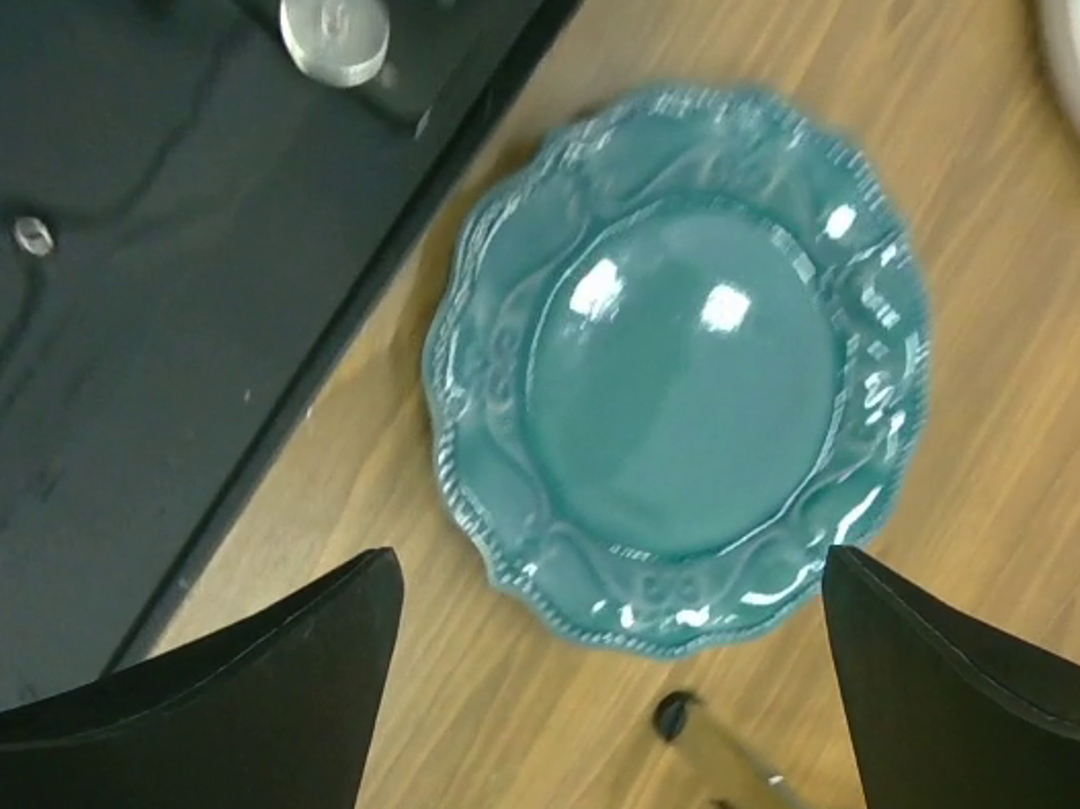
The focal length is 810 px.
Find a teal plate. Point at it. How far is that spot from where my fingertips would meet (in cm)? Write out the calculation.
Where the fingertips would meet: pixel (607, 565), depth: about 14.9 cm
Teal plate: pixel (673, 361), depth: about 29.7 cm
Ahead = object depth - fingertip depth = 29.7 - 14.9 = 14.8 cm
Right of the fingertips: about 1.8 cm
Down from the fingertips: about -5.6 cm
Distance = sqrt(ahead^2 + right^2 + down^2) = sqrt(14.8^2 + 1.8^2 + (-5.6)^2) = 15.9 cm
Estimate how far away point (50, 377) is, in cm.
22.1
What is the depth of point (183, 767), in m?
0.079
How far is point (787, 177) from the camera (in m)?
0.289
